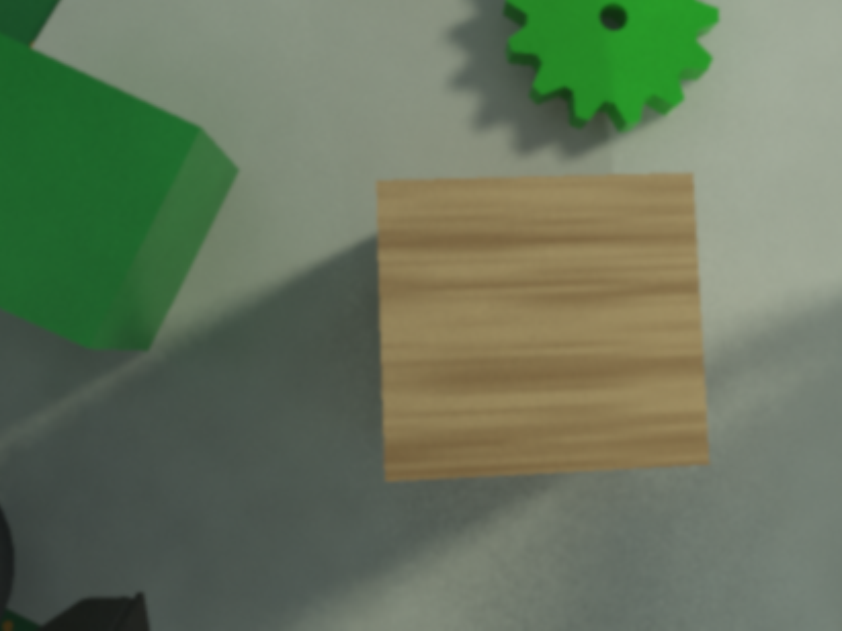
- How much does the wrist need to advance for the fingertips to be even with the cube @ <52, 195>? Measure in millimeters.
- 114 mm
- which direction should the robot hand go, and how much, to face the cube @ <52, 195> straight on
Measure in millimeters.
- Left 93 mm / up 13 mm
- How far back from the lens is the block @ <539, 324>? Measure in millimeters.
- 196 mm
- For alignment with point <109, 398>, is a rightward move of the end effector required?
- No
